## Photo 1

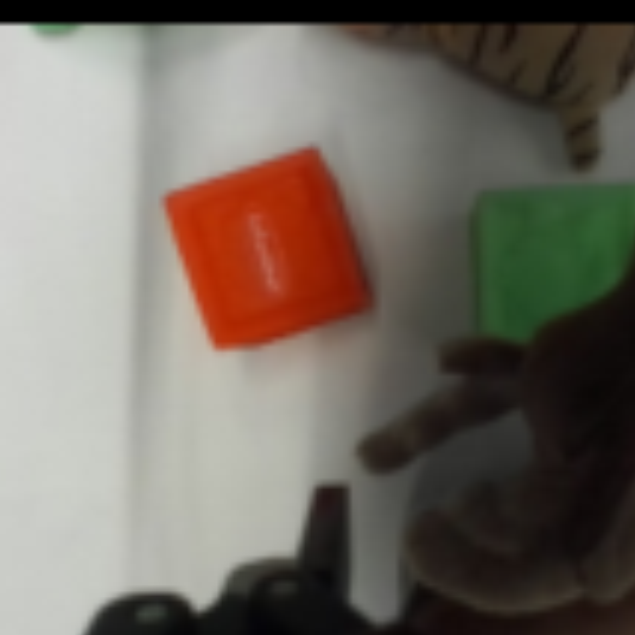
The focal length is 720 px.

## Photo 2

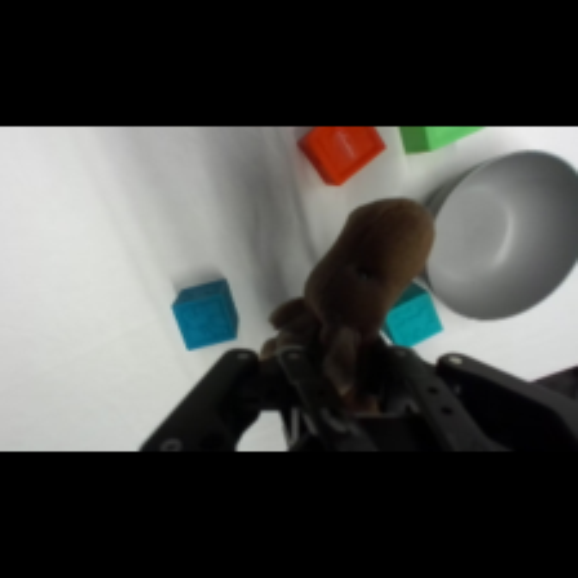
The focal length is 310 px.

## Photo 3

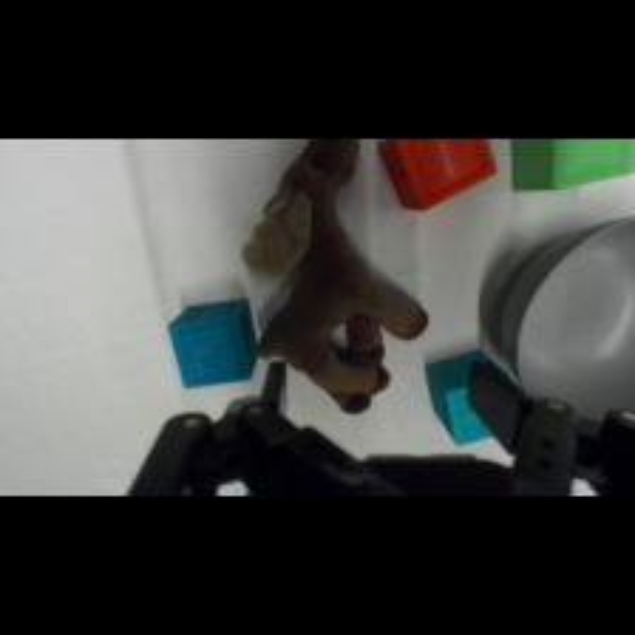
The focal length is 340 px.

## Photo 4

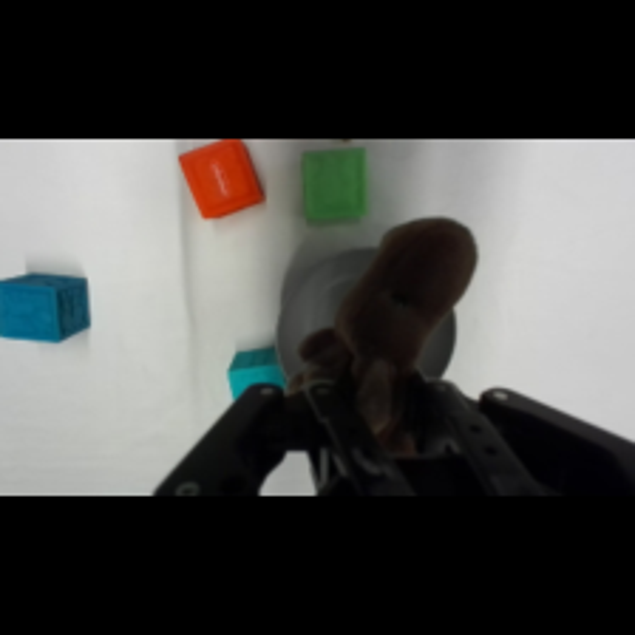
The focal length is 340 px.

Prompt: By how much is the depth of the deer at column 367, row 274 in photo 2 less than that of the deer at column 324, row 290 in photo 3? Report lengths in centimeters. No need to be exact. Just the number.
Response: 12

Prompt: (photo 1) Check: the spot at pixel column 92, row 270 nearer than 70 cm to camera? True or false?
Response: true

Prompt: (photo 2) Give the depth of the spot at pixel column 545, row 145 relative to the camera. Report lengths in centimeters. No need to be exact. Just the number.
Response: 35

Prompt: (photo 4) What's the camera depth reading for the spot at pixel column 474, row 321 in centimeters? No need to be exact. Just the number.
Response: 40

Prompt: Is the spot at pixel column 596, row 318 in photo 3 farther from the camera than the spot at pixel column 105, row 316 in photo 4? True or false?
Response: false

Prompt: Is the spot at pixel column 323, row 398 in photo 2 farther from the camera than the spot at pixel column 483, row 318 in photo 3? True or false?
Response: false

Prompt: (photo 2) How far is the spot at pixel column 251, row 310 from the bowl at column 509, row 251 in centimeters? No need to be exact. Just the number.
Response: 32

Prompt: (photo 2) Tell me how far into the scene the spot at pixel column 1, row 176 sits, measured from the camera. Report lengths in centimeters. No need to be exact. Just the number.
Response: 31

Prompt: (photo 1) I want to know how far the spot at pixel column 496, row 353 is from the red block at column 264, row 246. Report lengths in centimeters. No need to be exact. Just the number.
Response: 9

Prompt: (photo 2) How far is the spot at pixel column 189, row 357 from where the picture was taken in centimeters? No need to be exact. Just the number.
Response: 40

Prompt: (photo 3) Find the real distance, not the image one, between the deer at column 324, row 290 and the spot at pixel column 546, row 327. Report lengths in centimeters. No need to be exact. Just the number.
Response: 22

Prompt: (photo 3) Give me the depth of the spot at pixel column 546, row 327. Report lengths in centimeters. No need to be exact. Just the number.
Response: 32

